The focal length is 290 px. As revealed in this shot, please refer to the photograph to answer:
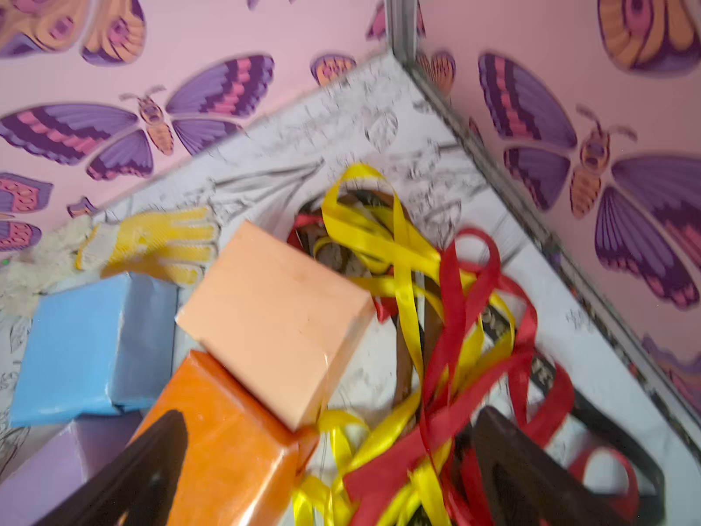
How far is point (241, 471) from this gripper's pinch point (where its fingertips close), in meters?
0.184

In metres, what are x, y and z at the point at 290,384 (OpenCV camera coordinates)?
(-0.054, 0.100, 0.258)

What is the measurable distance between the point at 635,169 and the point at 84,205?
2.401 ft

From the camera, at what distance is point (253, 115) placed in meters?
0.485

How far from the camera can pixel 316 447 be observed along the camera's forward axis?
0.966 feet

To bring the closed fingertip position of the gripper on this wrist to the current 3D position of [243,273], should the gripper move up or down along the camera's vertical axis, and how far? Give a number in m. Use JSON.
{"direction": "up", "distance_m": 0.039}

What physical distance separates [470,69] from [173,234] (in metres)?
0.449

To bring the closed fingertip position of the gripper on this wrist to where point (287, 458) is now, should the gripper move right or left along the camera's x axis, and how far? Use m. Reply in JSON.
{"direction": "left", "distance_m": 0.043}

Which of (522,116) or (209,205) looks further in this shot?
(209,205)

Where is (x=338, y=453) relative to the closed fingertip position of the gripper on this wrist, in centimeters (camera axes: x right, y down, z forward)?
(-0.5, 12.0, 18.9)

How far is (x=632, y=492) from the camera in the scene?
0.245 metres

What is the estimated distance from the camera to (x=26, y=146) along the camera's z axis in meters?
0.381

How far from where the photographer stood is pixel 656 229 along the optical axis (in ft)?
0.819

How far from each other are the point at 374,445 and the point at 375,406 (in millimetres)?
39

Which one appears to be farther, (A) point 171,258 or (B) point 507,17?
(A) point 171,258

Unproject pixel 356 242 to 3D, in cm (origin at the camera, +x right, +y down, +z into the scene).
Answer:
(0.5, -2.0, 30.8)

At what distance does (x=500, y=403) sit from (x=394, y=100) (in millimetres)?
371

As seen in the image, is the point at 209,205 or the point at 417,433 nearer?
the point at 417,433

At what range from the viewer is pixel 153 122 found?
42.8 cm

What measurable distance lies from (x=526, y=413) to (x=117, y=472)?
30.7 cm

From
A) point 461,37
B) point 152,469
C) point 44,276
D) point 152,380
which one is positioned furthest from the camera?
point 44,276

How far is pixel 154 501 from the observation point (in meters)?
0.078

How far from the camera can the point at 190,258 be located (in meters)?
0.393

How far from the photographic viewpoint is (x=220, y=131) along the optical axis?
0.482m

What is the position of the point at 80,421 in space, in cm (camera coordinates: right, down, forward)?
(-26.7, 14.5, 27.3)

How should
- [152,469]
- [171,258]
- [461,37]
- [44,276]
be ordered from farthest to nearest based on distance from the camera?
1. [44,276]
2. [171,258]
3. [461,37]
4. [152,469]

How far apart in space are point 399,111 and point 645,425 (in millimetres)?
393
